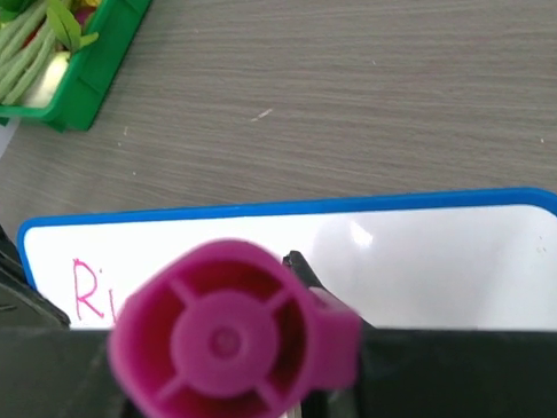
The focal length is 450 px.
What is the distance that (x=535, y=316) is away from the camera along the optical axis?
154mm

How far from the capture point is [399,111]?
358 mm

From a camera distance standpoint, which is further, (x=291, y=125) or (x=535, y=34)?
(x=291, y=125)

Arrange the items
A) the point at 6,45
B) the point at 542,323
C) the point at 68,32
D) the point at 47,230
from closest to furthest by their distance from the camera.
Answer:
the point at 542,323
the point at 47,230
the point at 68,32
the point at 6,45

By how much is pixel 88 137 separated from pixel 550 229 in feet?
1.73

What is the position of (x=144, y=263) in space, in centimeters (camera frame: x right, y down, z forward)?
(-7.1, 2.9, 23.7)

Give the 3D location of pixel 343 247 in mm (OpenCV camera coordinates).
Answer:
(26, 16, 181)

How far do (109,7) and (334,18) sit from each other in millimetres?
288

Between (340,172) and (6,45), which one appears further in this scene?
(6,45)

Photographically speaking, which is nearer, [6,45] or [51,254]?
[51,254]

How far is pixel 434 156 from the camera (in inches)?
13.00

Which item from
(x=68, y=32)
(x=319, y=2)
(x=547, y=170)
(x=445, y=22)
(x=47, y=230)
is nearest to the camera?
(x=47, y=230)

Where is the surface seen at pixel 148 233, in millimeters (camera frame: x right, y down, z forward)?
(-67, 12, 230)

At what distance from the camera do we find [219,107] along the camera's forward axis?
459 millimetres

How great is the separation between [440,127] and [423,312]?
0.20 meters

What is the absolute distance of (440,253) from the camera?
16.3 cm

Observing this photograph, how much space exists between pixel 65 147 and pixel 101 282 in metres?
0.38

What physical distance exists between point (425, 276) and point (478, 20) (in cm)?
27.6

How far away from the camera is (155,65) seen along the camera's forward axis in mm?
539

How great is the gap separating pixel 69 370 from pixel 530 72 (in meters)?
0.36

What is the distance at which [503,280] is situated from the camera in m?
0.16

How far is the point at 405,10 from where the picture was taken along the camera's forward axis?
0.39 meters

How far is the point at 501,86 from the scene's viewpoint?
0.33 meters
